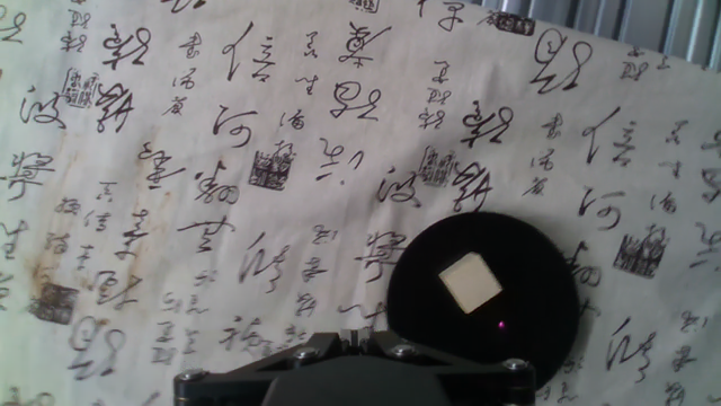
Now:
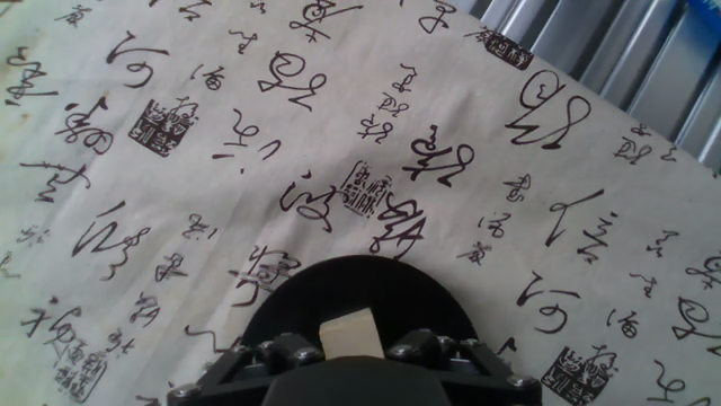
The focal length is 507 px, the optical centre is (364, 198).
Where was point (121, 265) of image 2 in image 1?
[277, 278]
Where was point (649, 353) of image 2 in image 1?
[690, 219]
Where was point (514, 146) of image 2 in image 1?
[541, 95]
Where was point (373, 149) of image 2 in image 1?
[435, 134]
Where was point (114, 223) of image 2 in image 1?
[262, 250]
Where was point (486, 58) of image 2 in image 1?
[499, 35]
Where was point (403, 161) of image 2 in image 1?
[460, 136]
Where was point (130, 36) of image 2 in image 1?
[223, 109]
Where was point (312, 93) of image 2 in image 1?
[373, 106]
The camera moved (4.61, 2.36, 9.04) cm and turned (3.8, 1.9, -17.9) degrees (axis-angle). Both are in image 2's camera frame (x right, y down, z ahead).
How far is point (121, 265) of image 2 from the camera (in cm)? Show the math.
Match in image 1: (277, 278)
Lens distortion: small
With the camera's turn undone = (277, 278) rotated by (-3.8, -1.9, 17.9) degrees = (233, 279)
Disparity in x = 233 - 121 = 112 px
Pixels from centre = 233 - 364 = -131 px
Depth = (focal length * move right - pixels from centre * move ahead) / disparity = (507 * 4.61 - (-131) * 9.04) / 112 = (2337.27 - (-1184.24)) / 112 = 3521.51 / 112 = 31.4 cm
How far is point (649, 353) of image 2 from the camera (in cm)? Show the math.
Match in image 1: (690, 219)
Lens distortion: small
With the camera's turn undone = (690, 219) rotated by (-3.8, -1.9, 17.9) degrees = (643, 348)
Disparity in x = 643 - 649 = -6 px, too small to triangulate
Depth ~ 31.5 cm
